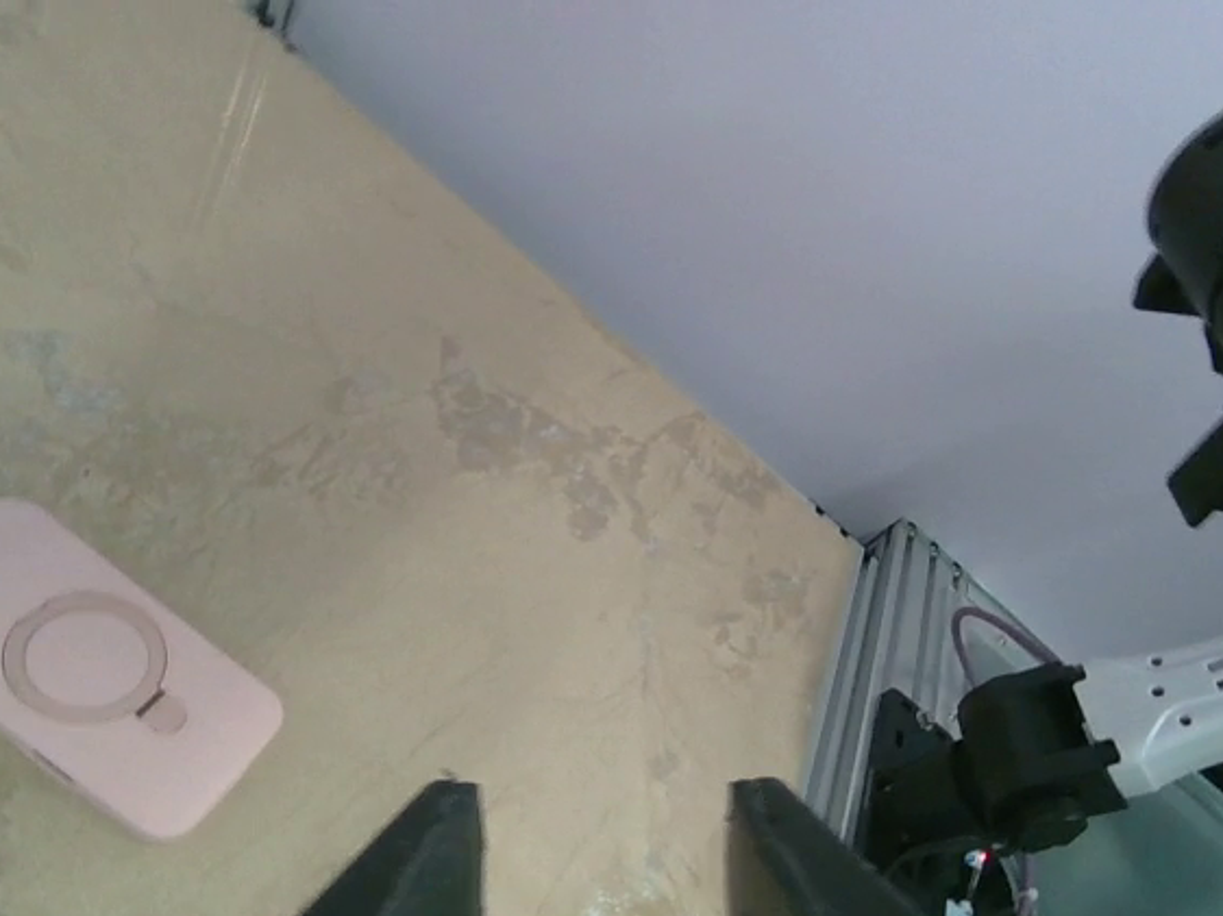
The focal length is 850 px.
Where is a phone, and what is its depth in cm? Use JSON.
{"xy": [16, 619], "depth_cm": 32.5}
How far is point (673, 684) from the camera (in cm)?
51.6
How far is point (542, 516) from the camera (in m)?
0.54
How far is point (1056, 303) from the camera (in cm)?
64.6
